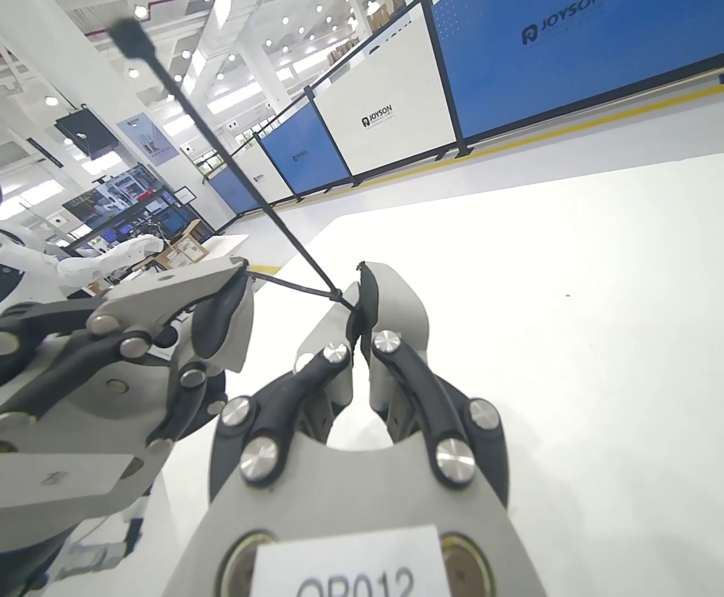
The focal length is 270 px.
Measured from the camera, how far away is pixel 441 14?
174.3 centimetres

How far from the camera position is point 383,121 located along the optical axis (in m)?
2.43

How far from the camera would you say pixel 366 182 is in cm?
290.6

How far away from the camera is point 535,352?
0.21m

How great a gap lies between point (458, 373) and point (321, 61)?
21.204 ft

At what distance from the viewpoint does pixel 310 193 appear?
3.61m

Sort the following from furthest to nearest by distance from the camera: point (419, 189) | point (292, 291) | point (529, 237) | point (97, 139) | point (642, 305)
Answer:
point (97, 139), point (419, 189), point (292, 291), point (529, 237), point (642, 305)

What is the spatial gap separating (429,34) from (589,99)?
1185 mm

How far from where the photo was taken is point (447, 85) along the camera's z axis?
2003mm

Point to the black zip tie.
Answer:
(227, 158)

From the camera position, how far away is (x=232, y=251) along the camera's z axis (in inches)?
52.31

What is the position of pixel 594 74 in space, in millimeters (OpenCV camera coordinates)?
(1421, -1315, 1591)

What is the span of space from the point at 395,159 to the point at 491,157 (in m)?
1.02

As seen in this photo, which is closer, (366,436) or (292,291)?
(366,436)

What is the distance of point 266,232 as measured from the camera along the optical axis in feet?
11.25

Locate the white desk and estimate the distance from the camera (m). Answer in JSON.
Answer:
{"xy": [565, 255], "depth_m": 0.268}

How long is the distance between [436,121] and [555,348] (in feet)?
8.34

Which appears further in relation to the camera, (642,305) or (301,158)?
(301,158)

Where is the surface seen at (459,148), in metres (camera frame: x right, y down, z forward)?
(0.828, -1.221, 2.268)
